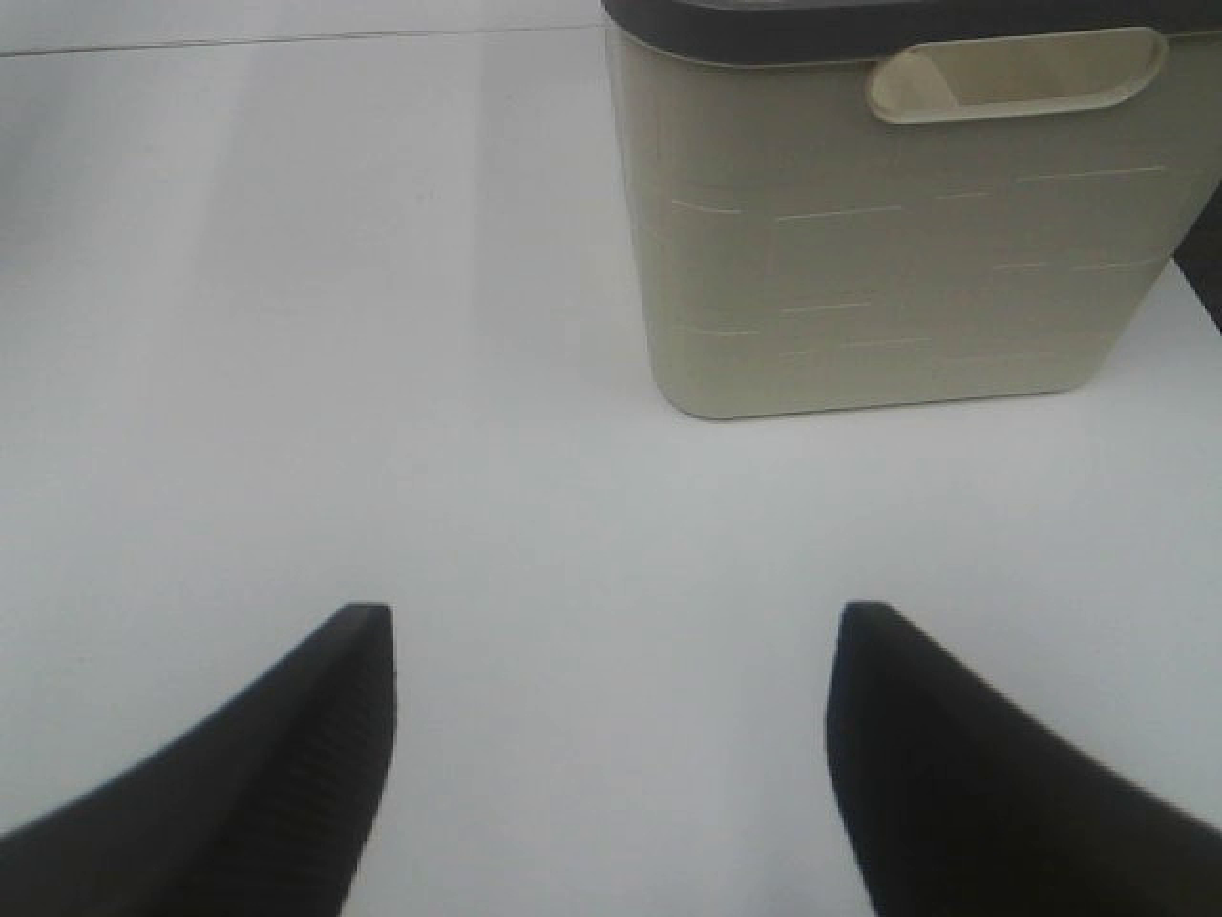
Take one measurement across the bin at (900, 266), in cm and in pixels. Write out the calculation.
Actual span: about 20.5 cm
Edges: (629, 210), (1200, 210)
Apparent span = 1200 - 629 = 571 px
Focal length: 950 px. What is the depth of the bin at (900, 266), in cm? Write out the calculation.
Distance = focal length * actual span / apparent span = 950 * 20.5 / 571 = 34.1 cm
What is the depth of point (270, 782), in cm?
8.0
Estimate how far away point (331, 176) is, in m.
0.570
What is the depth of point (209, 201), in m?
0.556
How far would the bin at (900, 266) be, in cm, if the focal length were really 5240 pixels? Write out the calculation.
Distance = focal length * actual span / apparent span = 5240 * 20.5 / 571 = 188.1 cm
